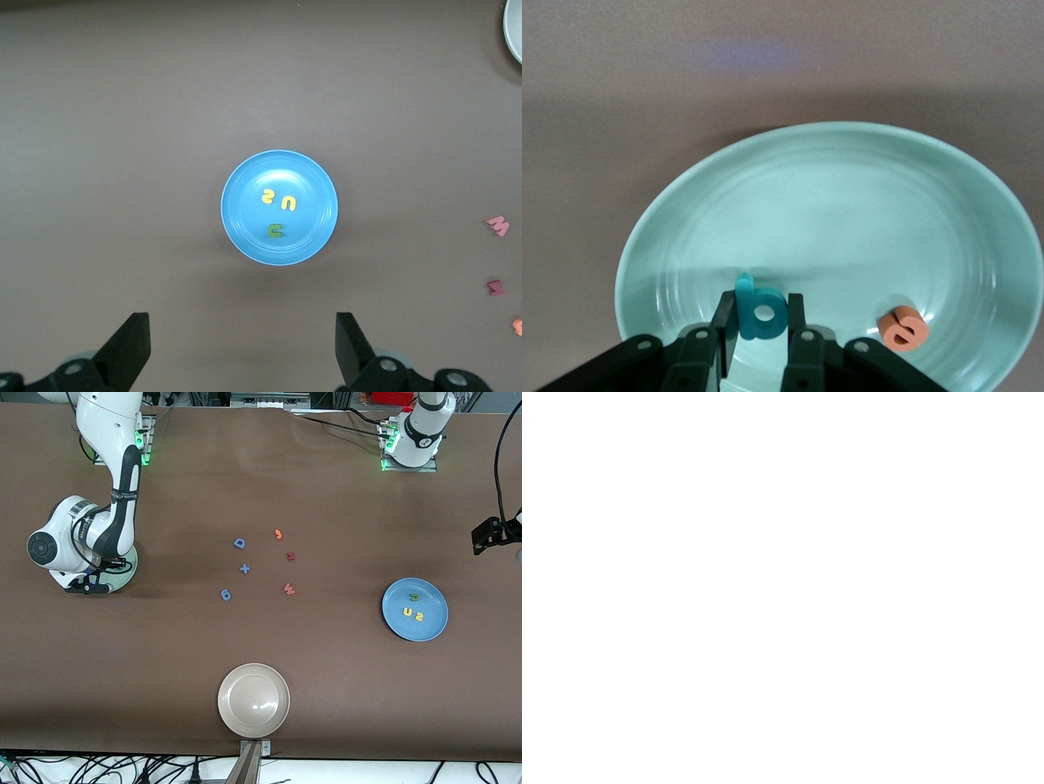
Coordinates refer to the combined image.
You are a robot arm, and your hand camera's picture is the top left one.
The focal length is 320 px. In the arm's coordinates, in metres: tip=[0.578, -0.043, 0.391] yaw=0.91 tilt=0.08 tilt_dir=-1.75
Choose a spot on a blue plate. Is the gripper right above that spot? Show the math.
Blue plate: pixel (244, 189)
Spot straight below the gripper: (273, 207)
Error right in the image ≈ -0.049 m
Error up in the image ≈ 0.033 m
Image right, in the arm's axes = (cos(yaw), sin(yaw)) = (cos(0.91), sin(0.91)) = (0.614, 0.790)
Image up, in the arm's axes = (-sin(yaw), cos(yaw)) = (-0.790, 0.614)
Move = error right × image right + error up × image up = -0.049 × (0.614, 0.790) + 0.033 × (-0.790, 0.614) = (-0.056, -0.018) m
Target = tip + move = (0.578, -0.043) + (-0.056, -0.018) = (0.522, -0.061) m
Length of the move = √((-0.056)² + (-0.018)²) = 0.059 m
Lined up (within 0.02 m)? 0.059 ≥ 0.02, so no
